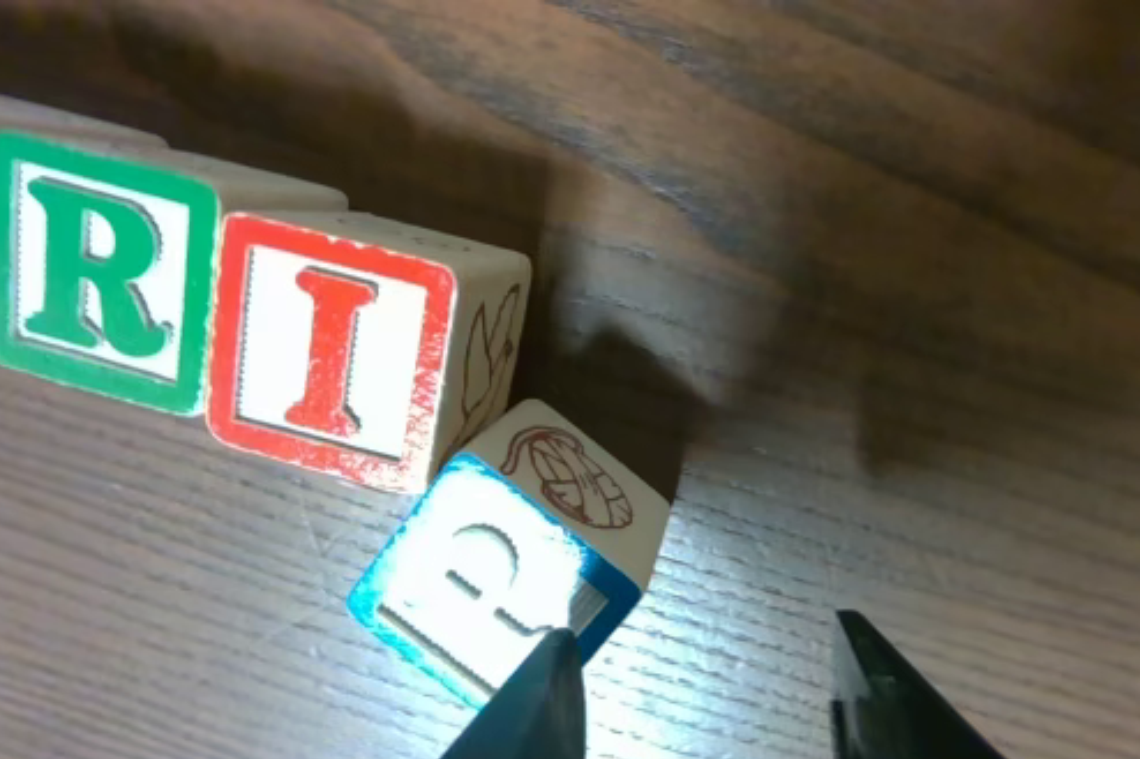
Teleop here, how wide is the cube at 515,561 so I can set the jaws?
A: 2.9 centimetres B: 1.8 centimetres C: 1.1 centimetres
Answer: A
